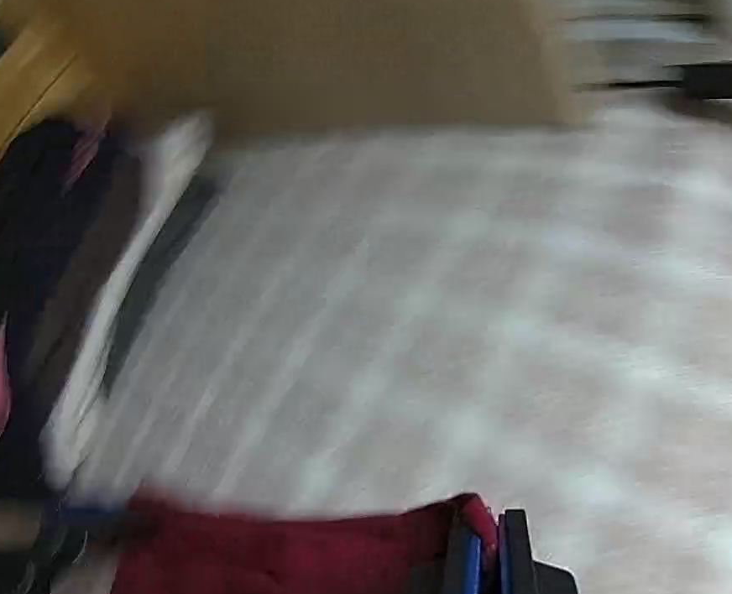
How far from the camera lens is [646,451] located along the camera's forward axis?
95 mm

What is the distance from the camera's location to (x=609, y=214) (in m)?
0.137

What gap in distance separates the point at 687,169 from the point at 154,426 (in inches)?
8.36

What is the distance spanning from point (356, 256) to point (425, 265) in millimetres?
30

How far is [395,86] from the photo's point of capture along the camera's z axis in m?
0.254

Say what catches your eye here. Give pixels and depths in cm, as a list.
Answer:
- red garment [287,583]: 12.0 cm

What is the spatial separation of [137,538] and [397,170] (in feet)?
0.549

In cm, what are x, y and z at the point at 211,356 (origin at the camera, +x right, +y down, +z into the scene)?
(-6.1, 2.1, 19.5)

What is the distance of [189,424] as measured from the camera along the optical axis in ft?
0.593

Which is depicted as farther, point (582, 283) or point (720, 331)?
point (582, 283)

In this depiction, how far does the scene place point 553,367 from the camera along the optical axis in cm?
11.9

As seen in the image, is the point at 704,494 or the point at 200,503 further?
the point at 200,503

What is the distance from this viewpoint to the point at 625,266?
4.89 inches

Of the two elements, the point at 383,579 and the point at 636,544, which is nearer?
the point at 636,544

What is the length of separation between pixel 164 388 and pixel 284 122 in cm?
17.1

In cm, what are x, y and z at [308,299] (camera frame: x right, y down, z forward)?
(-2.0, 0.0, 18.2)

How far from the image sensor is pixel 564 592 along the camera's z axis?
7.2cm

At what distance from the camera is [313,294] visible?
18.2cm
